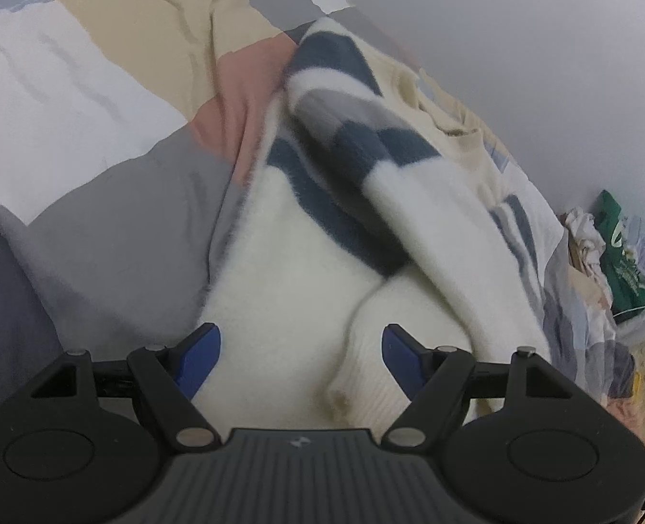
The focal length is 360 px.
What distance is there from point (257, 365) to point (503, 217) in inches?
15.83

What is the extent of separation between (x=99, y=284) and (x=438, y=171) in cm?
28.1

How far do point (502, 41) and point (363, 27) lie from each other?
644mm

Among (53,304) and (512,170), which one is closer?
(53,304)

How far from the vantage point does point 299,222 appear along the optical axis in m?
0.219

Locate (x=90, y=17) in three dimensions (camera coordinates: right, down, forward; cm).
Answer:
(-17.7, -18.8, 18.5)

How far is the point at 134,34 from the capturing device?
209mm

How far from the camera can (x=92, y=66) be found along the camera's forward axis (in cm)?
17.7

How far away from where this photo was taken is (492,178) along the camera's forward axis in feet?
1.700

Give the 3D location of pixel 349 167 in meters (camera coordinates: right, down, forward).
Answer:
(0.019, -0.064, 0.239)

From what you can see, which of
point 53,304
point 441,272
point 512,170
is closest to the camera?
point 53,304

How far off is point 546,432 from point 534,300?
18.59 inches

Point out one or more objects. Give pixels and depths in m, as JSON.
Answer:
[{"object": "sweater", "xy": [302, 272], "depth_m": 0.209}, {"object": "patchwork bedspread", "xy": [77, 214], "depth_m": 0.143}]

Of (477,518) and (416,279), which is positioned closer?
(477,518)

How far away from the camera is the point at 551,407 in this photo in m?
0.064

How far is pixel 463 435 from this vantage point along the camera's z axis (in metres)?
0.060

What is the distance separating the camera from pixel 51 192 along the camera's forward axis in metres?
0.136

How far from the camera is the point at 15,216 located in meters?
0.118
